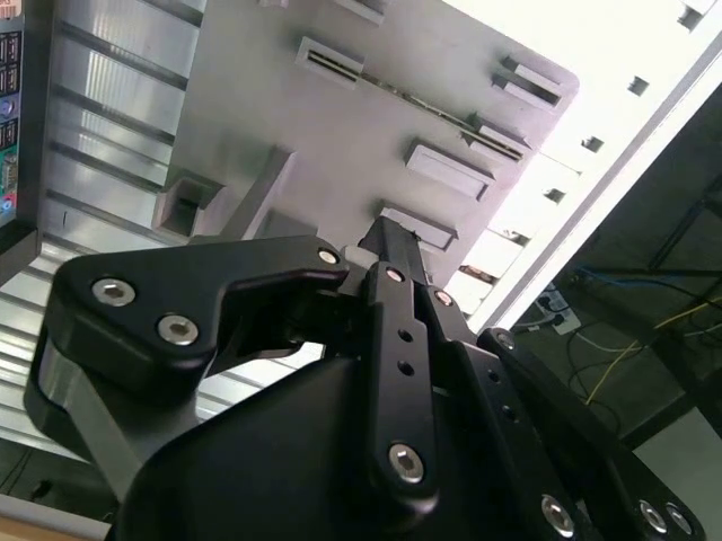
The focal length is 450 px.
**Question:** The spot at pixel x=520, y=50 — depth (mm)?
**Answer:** Looks like 255 mm.

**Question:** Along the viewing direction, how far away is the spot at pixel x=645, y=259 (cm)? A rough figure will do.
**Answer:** I'd estimate 121 cm.

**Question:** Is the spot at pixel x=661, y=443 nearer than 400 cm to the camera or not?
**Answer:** yes

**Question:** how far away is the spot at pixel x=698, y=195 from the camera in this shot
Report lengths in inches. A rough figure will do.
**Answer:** About 44 in from the camera.

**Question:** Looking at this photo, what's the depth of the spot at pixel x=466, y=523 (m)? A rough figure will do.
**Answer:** I'd say 0.07 m.

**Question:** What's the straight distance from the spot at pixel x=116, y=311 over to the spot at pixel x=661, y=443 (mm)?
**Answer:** Best guess: 1999 mm.

